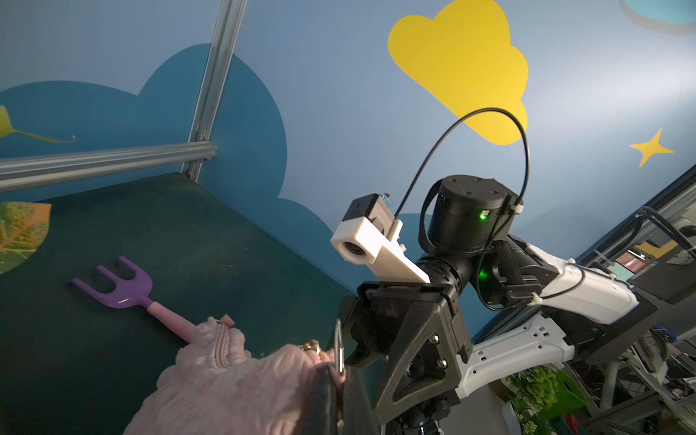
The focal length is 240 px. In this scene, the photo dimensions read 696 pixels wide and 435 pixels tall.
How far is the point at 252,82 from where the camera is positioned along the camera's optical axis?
0.60m

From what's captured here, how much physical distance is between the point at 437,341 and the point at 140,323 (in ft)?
1.36

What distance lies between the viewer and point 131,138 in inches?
19.51

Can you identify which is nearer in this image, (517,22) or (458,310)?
(458,310)

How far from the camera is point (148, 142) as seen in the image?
1.752 feet

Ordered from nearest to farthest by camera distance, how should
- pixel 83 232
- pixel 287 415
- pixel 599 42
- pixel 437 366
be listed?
pixel 287 415
pixel 437 366
pixel 83 232
pixel 599 42

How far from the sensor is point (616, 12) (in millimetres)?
425

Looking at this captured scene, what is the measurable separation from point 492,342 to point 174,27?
0.80m

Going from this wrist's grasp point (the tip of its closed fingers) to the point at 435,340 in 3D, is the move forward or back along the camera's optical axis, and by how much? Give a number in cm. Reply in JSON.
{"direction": "forward", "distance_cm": 8.3}

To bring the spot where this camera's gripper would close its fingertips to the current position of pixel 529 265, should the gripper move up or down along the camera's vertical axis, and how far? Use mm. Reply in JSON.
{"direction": "up", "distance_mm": 22}

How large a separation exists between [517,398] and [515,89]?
0.71 m

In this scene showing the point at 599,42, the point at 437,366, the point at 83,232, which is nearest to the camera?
the point at 437,366

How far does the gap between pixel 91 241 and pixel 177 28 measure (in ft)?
1.30

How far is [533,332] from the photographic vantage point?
410 mm

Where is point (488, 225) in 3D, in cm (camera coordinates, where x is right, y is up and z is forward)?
(13.2, 0.9, 22.2)

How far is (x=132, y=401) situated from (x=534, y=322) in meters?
0.60

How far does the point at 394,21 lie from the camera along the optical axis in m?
0.50

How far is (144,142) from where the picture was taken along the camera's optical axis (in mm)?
524

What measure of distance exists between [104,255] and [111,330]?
134 millimetres

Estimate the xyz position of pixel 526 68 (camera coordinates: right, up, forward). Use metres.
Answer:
(0.361, 0.311, 0.480)

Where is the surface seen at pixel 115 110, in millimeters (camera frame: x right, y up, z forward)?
(-415, 216, 444)

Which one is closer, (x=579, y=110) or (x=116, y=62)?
(x=116, y=62)

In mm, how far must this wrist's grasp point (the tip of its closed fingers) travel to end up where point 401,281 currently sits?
126

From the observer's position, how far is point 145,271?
0.42m

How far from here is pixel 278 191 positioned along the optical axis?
697 mm

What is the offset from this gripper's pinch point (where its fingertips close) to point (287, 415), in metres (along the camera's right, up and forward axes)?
(-0.025, -0.023, 0.013)

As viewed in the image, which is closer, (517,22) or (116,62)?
(116,62)
